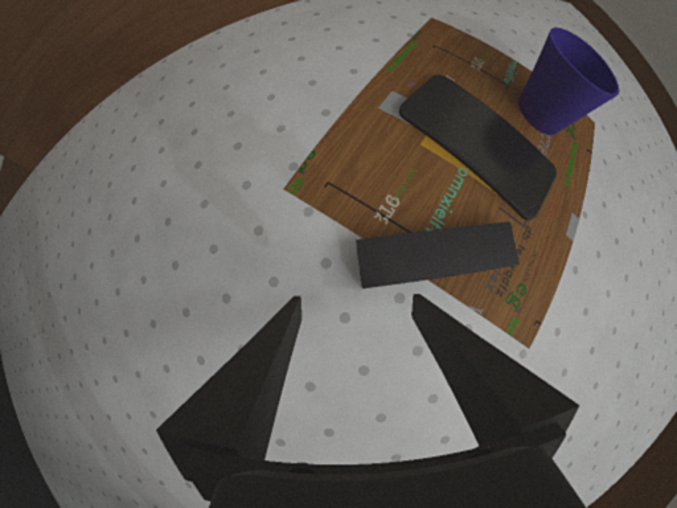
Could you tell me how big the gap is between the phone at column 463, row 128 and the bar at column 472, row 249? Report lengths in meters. 0.023 m.
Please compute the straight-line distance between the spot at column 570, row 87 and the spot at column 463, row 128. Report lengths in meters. 0.108 m.
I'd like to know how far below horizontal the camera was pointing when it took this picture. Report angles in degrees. 81°.
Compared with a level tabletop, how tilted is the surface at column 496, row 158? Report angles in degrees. 0°.
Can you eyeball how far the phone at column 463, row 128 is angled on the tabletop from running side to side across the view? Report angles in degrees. 42°.
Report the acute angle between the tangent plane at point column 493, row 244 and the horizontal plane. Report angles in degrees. 0°.
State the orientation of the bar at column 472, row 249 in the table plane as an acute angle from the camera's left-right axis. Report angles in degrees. 7°.
